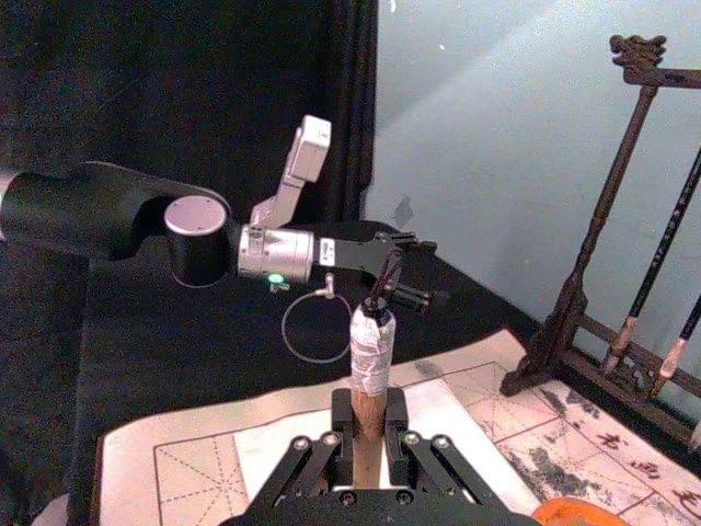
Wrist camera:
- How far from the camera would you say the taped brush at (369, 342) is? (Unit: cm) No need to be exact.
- 13 centimeters
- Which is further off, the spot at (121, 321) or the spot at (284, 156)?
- the spot at (284, 156)
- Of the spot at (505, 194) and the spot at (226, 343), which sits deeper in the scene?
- the spot at (505, 194)
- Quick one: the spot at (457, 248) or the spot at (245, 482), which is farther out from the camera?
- the spot at (457, 248)
